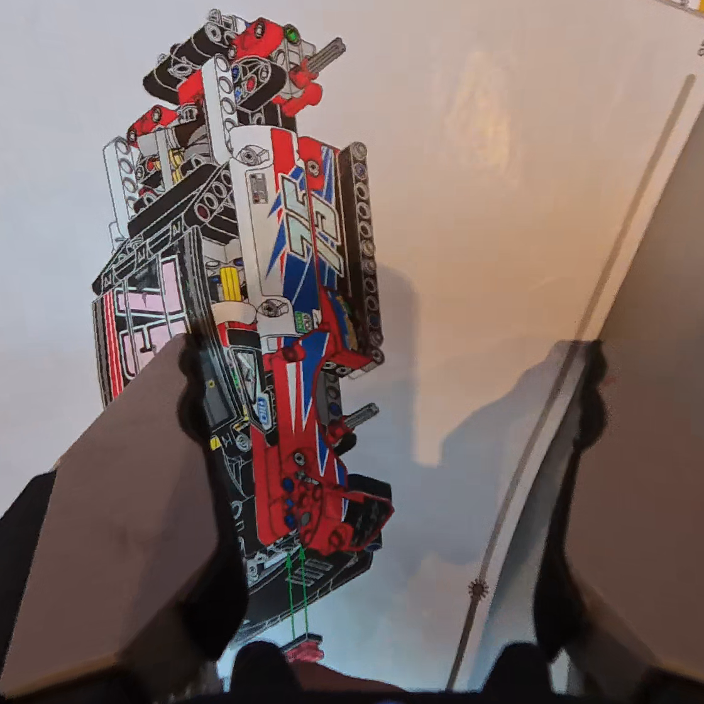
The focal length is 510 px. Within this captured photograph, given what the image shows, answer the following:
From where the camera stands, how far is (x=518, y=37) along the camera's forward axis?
0.418 feet

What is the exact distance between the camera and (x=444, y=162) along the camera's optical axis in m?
0.14

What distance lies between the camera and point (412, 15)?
12.9 centimetres

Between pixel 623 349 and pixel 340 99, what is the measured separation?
0.10 m

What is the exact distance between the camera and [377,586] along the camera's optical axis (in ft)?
0.50

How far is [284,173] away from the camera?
0.14 meters

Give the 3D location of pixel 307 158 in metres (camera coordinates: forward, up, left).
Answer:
(0.138, 0.051, 0.011)

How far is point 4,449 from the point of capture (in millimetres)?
148

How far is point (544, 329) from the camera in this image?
0.462 feet

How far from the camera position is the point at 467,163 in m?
0.13

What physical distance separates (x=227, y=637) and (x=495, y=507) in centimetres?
10.0

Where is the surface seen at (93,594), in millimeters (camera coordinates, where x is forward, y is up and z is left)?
(68, -32, 34)

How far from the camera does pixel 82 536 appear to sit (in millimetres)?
77

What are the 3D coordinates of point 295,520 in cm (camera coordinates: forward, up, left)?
(15.1, -5.1, 1.6)
